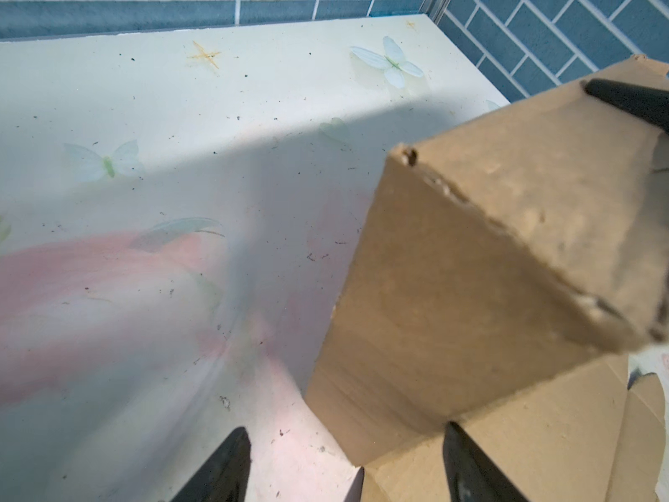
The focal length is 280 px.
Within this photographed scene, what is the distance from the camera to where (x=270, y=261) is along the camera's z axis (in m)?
0.209

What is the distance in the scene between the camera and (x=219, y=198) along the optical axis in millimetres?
220

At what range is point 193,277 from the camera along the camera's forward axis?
0.186 m

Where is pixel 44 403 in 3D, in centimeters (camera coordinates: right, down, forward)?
(-13.9, 6.8, 13.4)

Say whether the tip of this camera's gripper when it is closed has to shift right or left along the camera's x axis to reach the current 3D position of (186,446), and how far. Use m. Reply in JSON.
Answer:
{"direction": "left", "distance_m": 0.080}

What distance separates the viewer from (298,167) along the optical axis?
26.2 cm

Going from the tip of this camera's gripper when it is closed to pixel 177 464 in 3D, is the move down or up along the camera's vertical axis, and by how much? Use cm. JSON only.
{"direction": "down", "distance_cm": 4.3}

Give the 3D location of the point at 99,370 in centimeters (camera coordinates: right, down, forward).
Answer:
(-12.3, 5.8, 14.7)

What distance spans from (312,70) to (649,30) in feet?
1.639

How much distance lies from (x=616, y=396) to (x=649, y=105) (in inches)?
11.46

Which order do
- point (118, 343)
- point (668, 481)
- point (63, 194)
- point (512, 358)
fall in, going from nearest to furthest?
point (512, 358) < point (118, 343) < point (63, 194) < point (668, 481)

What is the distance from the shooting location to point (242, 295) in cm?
19.0

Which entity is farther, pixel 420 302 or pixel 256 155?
pixel 256 155

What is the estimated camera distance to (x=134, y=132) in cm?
22.3

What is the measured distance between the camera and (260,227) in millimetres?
220

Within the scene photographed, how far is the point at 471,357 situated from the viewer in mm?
67

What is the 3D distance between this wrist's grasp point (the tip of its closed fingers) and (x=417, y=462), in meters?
0.124

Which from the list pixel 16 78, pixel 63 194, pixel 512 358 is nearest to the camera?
pixel 512 358

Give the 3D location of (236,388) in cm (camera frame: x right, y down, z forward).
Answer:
(-5.8, 7.6, 16.3)

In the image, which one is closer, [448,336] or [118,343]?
[448,336]

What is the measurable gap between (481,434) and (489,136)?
20.9 cm

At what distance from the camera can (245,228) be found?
0.706 ft

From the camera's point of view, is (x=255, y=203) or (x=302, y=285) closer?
(x=302, y=285)

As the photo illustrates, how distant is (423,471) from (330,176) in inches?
9.07

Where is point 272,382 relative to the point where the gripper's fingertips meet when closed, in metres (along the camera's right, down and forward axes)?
(-0.040, 0.018, 0.080)

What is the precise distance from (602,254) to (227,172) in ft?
0.770
